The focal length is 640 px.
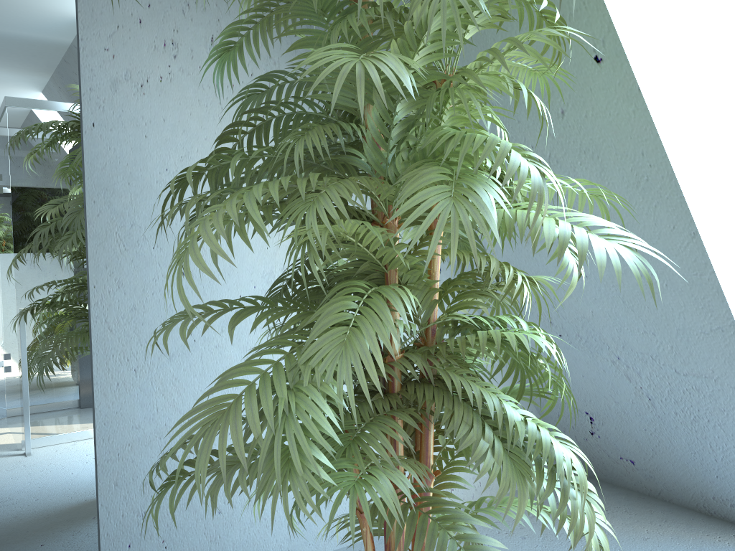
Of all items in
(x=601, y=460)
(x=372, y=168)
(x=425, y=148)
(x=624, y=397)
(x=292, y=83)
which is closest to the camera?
(x=425, y=148)

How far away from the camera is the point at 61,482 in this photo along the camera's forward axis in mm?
1905

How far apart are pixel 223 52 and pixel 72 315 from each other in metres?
0.99

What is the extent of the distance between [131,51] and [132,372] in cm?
101

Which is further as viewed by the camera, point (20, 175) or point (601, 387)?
point (601, 387)

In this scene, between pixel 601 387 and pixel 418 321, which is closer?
pixel 418 321

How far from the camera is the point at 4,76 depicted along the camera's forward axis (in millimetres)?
1809

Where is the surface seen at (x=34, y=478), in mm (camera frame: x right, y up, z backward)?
(-975, -596, -1866)

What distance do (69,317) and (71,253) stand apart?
19 cm

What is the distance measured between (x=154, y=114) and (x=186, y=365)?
2.68 feet

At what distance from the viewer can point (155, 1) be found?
2026mm

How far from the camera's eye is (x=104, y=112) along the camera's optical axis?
1.94 metres

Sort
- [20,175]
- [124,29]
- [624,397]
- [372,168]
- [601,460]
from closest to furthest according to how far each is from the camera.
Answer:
[372,168] < [20,175] < [124,29] < [624,397] < [601,460]

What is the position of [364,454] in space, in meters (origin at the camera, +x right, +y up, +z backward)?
(-0.01, -0.32, -1.13)

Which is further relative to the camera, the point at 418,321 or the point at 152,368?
the point at 152,368

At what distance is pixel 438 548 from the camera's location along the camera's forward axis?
1051 mm

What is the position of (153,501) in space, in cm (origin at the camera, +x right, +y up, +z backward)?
(-41, -43, -120)

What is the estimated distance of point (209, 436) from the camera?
879 millimetres

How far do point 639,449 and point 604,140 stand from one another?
1507 mm

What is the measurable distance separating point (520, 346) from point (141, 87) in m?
1.46

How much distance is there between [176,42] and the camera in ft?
6.78

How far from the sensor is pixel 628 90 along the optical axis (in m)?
1.63

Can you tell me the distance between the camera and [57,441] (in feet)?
6.22
